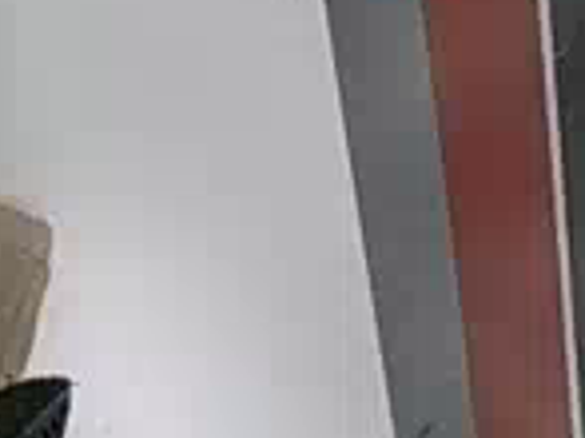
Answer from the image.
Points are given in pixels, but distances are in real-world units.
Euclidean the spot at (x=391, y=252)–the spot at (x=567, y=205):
1.38 metres
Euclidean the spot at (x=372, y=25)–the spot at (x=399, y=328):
0.77 metres
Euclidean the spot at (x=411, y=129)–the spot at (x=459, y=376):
0.78 metres
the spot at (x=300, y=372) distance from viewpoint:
0.48 metres
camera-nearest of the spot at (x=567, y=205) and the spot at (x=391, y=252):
the spot at (x=391, y=252)
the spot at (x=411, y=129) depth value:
2.21 metres
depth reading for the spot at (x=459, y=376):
2.52 metres
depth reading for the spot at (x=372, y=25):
2.02 metres
